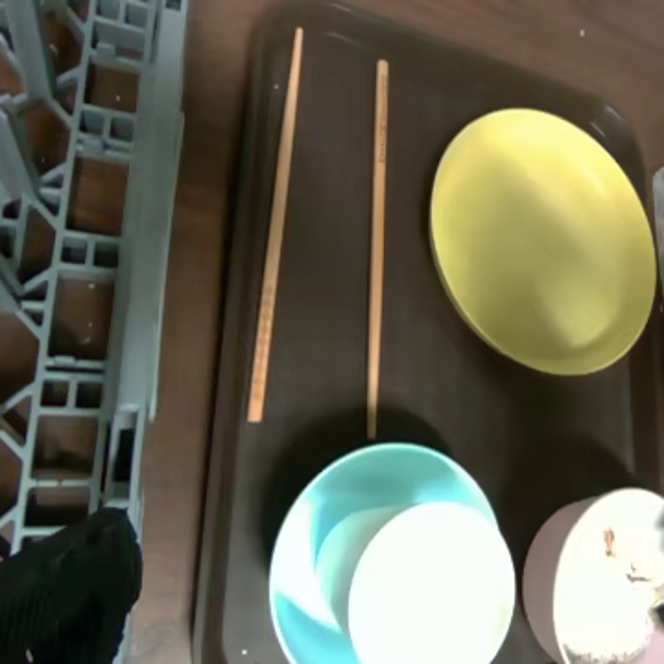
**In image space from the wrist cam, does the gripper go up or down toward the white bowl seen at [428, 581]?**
Shift down.

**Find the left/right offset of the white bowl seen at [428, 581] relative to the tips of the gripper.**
6 mm right to line up with the white bowl seen at [428, 581].

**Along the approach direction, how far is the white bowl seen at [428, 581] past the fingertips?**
About 106 mm.

